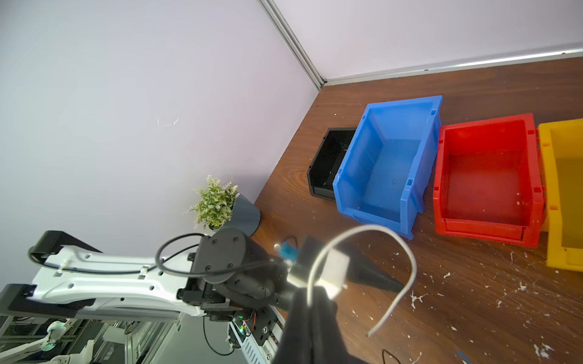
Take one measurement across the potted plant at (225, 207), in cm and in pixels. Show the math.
Physical size ≈ 19.8 cm
Opposite edges: (200, 199), (259, 219)
Size in pixels = √((259 - 200)² + (219 - 199)²) = 62 px
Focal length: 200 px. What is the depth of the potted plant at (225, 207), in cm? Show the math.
Distance from the camera = focal length · physical size / size in pixels = 200 · 19.8 / 62 = 63.9 cm
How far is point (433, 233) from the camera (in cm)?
38.6
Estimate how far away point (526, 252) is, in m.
0.302
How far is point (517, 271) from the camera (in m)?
0.300
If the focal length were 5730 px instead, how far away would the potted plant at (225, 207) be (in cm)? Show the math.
Distance from the camera = focal length · physical size / size in pixels = 5730 · 19.8 / 62 = 1829.9 cm
